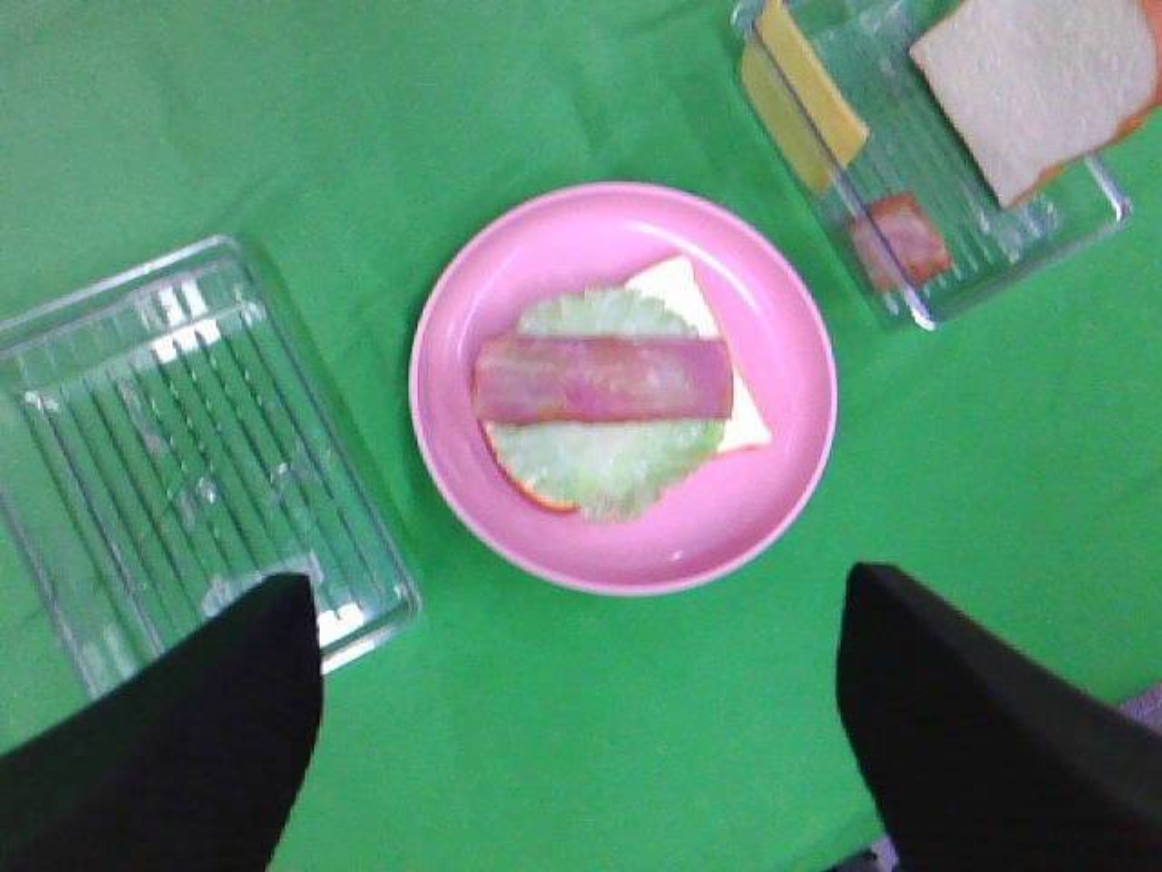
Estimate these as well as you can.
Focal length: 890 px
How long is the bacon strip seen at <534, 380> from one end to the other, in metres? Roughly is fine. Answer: 0.13m
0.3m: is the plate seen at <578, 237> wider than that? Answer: No
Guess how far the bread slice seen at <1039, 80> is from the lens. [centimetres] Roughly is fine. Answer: 45cm
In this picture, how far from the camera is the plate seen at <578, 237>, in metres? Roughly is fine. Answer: 0.46m
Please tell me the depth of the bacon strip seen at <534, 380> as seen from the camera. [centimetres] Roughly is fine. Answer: 42cm
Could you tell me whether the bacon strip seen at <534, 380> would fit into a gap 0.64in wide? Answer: No
